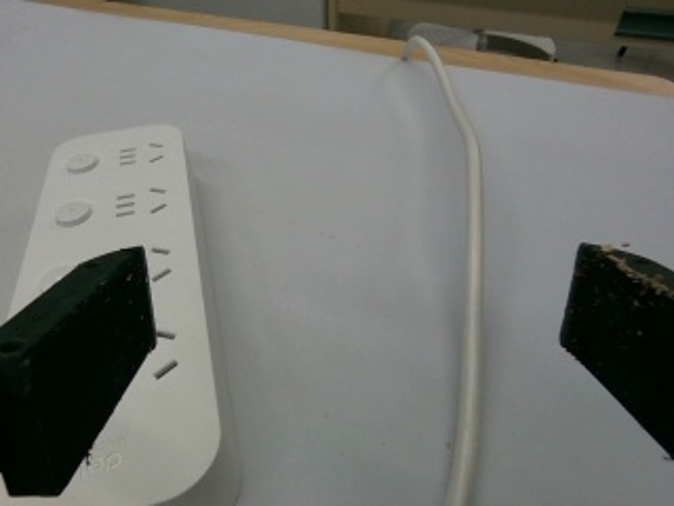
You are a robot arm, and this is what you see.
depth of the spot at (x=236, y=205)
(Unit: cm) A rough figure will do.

approximately 25 cm

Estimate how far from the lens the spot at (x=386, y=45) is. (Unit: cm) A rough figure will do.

approximately 47 cm

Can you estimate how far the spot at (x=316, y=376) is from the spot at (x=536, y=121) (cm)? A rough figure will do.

approximately 25 cm

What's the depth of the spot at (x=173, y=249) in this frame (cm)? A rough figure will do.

approximately 18 cm

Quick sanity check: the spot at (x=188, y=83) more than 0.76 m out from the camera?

no

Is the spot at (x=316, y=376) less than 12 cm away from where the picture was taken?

no

